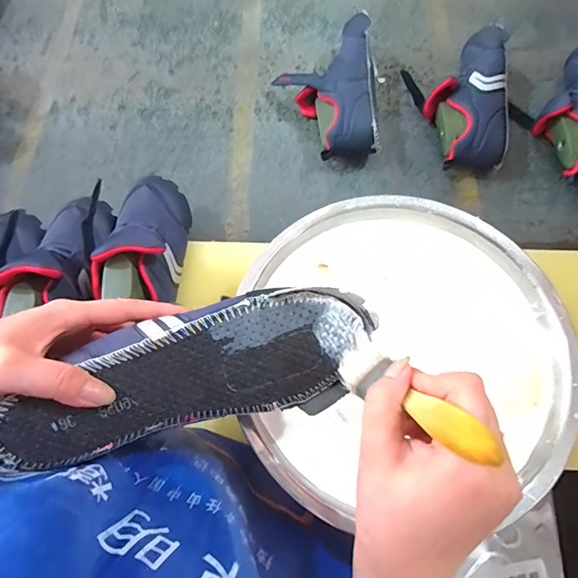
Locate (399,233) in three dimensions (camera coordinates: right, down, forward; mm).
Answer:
(126, -63, 461)

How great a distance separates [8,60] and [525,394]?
96.7 cm

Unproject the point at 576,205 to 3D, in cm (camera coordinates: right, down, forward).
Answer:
(44.6, -13.0, 62.8)

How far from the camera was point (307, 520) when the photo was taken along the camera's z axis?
14.86 inches

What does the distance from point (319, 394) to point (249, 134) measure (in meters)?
0.51

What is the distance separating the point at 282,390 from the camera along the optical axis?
0.951 ft

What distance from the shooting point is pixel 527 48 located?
2.403ft

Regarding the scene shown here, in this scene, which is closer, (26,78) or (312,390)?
(312,390)

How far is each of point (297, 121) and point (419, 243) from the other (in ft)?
1.16

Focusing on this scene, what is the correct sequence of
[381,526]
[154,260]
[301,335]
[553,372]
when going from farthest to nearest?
[154,260] > [553,372] > [301,335] > [381,526]

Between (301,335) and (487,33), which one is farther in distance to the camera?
(487,33)

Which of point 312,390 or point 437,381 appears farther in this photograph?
point 312,390

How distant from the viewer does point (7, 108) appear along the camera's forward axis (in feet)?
2.31

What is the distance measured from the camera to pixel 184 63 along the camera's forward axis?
0.73 metres

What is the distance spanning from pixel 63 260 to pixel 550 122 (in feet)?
2.43

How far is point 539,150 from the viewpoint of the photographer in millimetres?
670

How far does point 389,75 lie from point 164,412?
692mm

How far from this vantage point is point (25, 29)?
76.4cm

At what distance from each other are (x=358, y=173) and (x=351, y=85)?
12.9 centimetres

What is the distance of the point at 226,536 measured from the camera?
256mm

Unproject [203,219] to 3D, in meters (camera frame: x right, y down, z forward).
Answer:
(-0.127, -0.104, 0.602)

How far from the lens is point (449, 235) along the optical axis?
45.6cm

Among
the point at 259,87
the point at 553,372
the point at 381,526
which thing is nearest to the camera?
the point at 381,526
